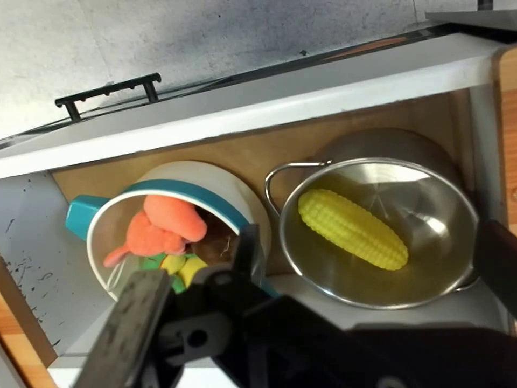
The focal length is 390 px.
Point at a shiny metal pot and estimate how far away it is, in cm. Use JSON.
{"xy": [408, 163], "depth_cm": 21.8}
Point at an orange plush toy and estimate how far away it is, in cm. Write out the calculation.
Location: (168, 225)
Edge pixels: (146, 197), (156, 254)
Apparent size = sqrt((156 - 146)**2 + (254 - 197)**2) = 58 px
Actual size ~ 4.1 cm
Depth = focal length * actual size / apparent size = 390 * 4.1 / 58 = 27.6 cm
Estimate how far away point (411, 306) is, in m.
0.27
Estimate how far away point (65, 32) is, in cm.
80.7
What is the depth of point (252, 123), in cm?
20.2
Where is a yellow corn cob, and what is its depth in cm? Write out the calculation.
Location: (336, 219)
Edge pixels: (342, 248), (365, 209)
Apparent size = sqrt((365 - 342)**2 + (248 - 209)**2) = 45 px
Actual size ~ 3.1 cm
Depth = focal length * actual size / apparent size = 390 * 3.1 / 45 = 26.9 cm
